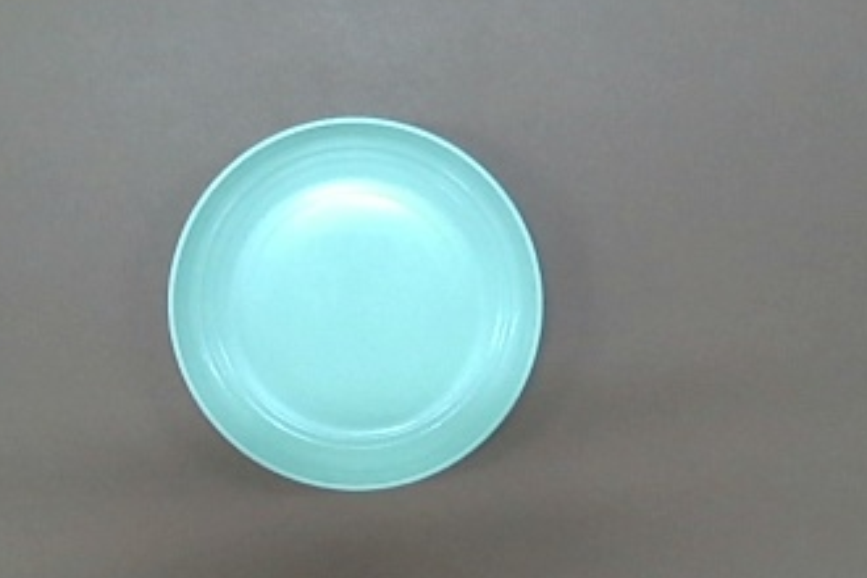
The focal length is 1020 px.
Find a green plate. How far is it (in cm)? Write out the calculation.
Position in the image: (358, 274)
Opposite edges: (223, 172), (487, 436)
Size in pixels = √((487 − 223)² + (436 − 172)²) = 373 px
Real size ≈ 19.8 cm
Distance from the camera = focal length × real size ÷ size in pixels = 1020 × 19.8 ÷ 373 = 54.1 cm
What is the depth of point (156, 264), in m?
0.560
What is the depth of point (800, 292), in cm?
56.6
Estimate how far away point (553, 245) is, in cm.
56.1
